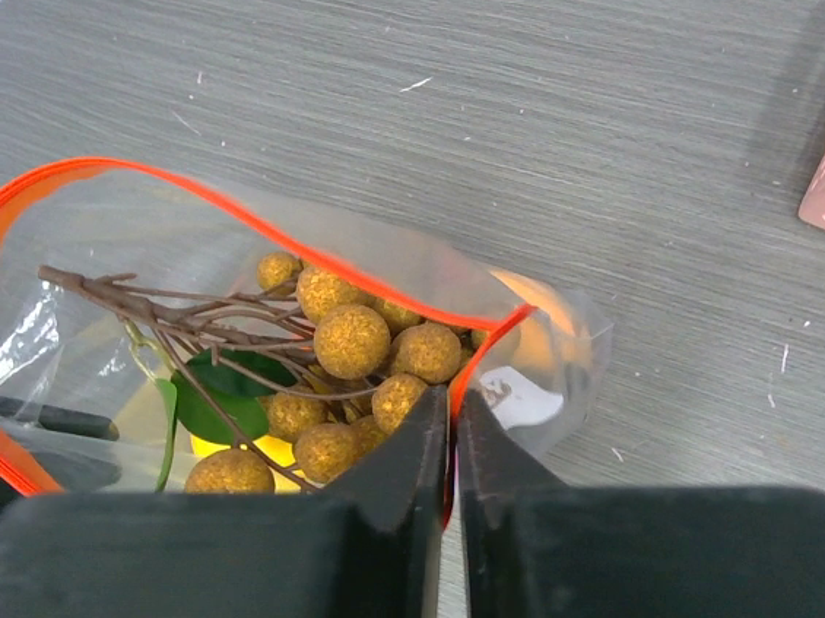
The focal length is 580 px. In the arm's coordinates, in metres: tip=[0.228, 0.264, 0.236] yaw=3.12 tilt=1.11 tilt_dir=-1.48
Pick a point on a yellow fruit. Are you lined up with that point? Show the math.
Yellow fruit: at (352, 336)
Where the gripper would land if it went straight down: (531, 439)
Gap right in the image ≈ -0.036 m
Gap up in the image ≈ 0.023 m
Image right, in the arm's axes = (cos(yaw), sin(yaw)) = (cos(3.12), sin(3.12)) = (-1.000, 0.022)
Image up, in the arm's axes = (-sin(yaw), cos(yaw)) = (-0.022, -1.000)
Move = gap right × image right + gap up × image up = -0.036 × (-1.000, 0.022) + 0.023 × (-0.022, -1.000) = (0.035, -0.024) m
Goal = tip + move = (0.228, 0.264) + (0.035, -0.024) = (0.263, 0.240) m
Distance to move = √(0.035² + (-0.024)²) = 0.042 m
Lined up (within 0.02 m)? 0.042 ≥ 0.02, so no
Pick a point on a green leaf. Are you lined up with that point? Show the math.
Green leaf: at (241, 405)
Where the gripper would land if it went straight down: (531, 439)
Gap right in the image ≈ -0.078 m
Gap up in the image ≈ 0.003 m
Image right, in the arm's axes = (cos(yaw), sin(yaw)) = (cos(3.12), sin(3.12)) = (-1.000, 0.022)
Image up, in the arm's axes = (-sin(yaw), cos(yaw)) = (-0.022, -1.000)
Move = gap right × image right + gap up × image up = -0.078 × (-1.000, 0.022) + 0.003 × (-0.022, -1.000) = (0.078, -0.005) m
Goal = tip + move = (0.228, 0.264) + (0.078, -0.005) = (0.306, 0.259) m
Distance to move = √(0.078² + (-0.005)²) = 0.078 m
Lined up (within 0.02 m)? 0.078 ≥ 0.02, so no
